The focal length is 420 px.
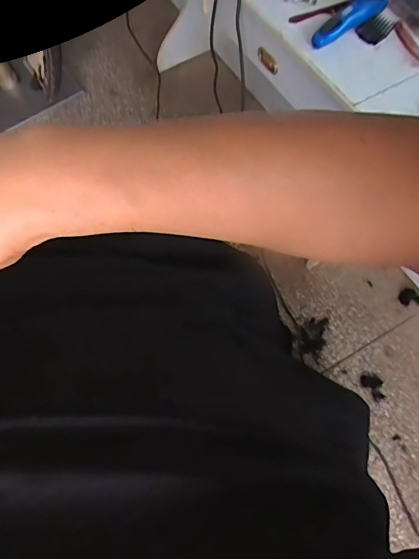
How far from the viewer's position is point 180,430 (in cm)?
47.6

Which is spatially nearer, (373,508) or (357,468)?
(373,508)

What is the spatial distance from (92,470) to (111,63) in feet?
5.848

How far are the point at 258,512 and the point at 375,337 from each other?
3.247 feet

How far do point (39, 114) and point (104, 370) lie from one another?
146.1cm

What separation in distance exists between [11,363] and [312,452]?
440 mm

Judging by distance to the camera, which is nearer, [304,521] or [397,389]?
[304,521]

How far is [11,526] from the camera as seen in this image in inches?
14.03

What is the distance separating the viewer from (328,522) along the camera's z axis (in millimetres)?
500

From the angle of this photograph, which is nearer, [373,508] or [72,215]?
[72,215]

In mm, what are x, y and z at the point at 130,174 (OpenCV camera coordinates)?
(-33, -44, 176)

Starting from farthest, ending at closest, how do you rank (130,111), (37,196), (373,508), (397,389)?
(130,111), (397,389), (373,508), (37,196)

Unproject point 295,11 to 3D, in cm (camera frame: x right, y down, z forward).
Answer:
(17.1, -53.6, 84.8)

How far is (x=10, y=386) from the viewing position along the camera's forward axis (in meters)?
0.588

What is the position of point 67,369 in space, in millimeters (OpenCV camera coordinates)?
(-202, 128, 600)

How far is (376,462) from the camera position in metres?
1.185

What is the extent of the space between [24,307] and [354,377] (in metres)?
1.006

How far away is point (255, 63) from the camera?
948mm

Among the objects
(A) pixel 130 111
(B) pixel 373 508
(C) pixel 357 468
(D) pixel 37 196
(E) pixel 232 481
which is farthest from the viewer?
(A) pixel 130 111

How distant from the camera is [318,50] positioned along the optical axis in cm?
78.3

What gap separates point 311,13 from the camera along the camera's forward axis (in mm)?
830

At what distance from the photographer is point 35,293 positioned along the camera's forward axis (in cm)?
59.4

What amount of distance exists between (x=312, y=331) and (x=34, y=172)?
123.4 cm
